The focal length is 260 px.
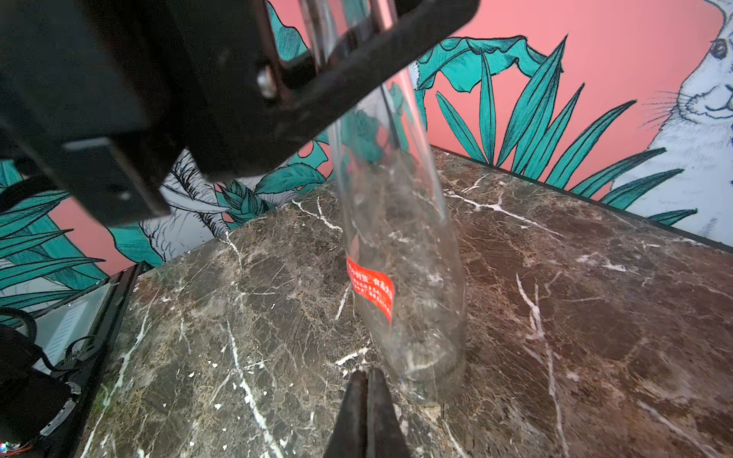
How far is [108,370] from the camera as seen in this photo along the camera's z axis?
1.197 feet

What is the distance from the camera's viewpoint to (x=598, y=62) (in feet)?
1.070

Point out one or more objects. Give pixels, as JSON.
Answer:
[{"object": "red label", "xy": [370, 291]}, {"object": "clear glass bottle", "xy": [396, 245]}]

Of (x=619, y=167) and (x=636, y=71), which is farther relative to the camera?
(x=619, y=167)

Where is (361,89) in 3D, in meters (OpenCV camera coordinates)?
(0.000, -0.038, 0.072)

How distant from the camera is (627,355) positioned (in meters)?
0.227

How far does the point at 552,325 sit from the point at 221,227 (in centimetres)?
65.0

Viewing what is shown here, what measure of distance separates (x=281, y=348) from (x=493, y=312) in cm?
25.6

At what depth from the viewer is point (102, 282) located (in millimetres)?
548

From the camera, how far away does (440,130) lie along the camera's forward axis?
0.633 metres

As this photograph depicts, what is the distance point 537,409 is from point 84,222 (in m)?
0.762

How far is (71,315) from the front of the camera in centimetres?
48.6

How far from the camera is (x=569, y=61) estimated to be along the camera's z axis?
1.155ft

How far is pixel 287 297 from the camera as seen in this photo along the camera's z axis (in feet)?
1.256

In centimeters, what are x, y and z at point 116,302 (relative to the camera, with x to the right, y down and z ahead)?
(-46.4, 11.8, 48.2)

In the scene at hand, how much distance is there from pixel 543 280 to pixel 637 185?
201 mm

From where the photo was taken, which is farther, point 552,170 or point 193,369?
point 552,170

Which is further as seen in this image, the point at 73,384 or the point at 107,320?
the point at 107,320
